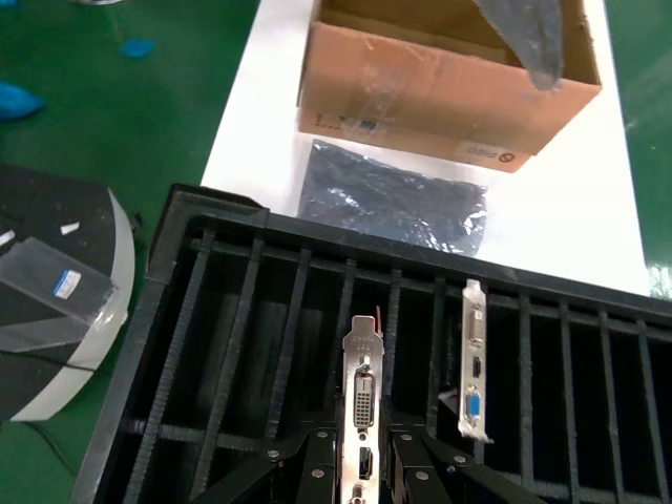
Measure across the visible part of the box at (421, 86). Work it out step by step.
Physical size ≈ 31.3 cm
Edges: (301, 86), (600, 86)
Size in pixels = 600 - 301 = 299 px
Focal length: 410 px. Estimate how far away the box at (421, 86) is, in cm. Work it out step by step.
Depth = focal length · physical size / size in pixels = 410 · 31.3 / 299 = 42.9 cm
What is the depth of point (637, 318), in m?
0.38
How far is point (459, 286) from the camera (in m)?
0.36
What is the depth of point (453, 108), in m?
0.47
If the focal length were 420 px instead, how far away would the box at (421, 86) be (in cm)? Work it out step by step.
Depth = focal length · physical size / size in pixels = 420 · 31.3 / 299 = 44.0 cm
